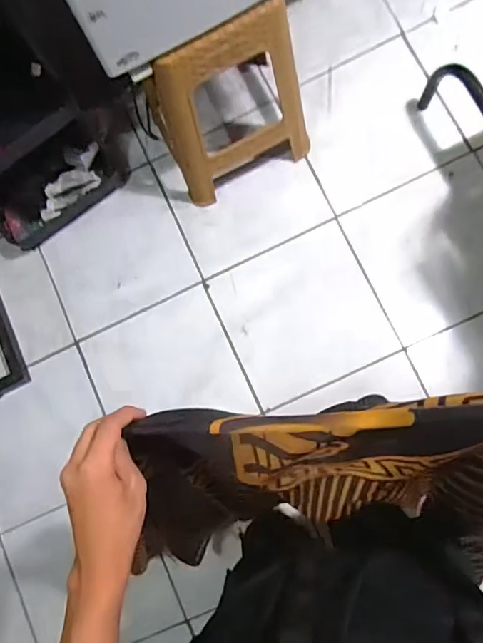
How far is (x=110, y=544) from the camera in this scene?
1.188ft

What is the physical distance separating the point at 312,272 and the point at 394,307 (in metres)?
0.235

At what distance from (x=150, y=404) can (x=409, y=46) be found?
1.225 meters

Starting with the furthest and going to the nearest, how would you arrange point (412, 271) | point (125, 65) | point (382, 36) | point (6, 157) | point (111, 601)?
1. point (382, 36)
2. point (412, 271)
3. point (6, 157)
4. point (125, 65)
5. point (111, 601)

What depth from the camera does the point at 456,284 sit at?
4.044 feet

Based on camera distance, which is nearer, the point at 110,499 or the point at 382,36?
the point at 110,499

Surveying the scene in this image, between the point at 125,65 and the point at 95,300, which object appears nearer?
the point at 125,65

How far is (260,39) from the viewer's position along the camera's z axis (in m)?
1.015

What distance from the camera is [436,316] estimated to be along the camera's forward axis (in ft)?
4.060

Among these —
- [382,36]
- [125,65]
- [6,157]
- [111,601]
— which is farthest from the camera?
[382,36]

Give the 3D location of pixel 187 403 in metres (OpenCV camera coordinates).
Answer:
(-0.149, 0.228, 1.311)

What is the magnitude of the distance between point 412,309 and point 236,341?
1.525ft

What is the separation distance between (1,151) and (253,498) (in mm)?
944

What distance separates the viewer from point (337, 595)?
0.390m

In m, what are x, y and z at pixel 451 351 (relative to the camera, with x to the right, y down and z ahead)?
(0.527, 0.078, 1.217)

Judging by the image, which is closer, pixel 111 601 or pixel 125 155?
pixel 111 601

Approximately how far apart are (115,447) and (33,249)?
1.183 m

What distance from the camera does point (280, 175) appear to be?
1386 mm

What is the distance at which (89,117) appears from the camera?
125.2cm

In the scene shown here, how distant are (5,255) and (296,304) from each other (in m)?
0.858

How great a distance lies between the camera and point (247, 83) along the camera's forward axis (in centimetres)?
144.2

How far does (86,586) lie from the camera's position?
34.9 cm

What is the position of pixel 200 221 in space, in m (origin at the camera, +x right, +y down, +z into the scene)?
(-0.115, -0.277, 1.395)
